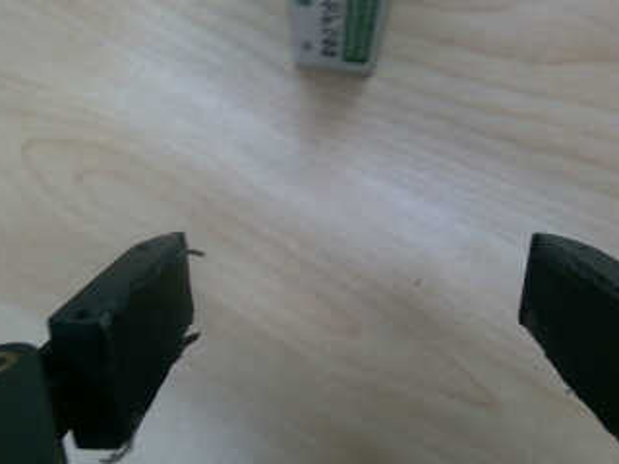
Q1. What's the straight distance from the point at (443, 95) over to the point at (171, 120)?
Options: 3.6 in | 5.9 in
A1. 3.6 in

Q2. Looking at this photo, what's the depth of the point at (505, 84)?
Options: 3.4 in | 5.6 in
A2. 5.6 in

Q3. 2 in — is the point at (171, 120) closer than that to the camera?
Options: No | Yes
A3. No

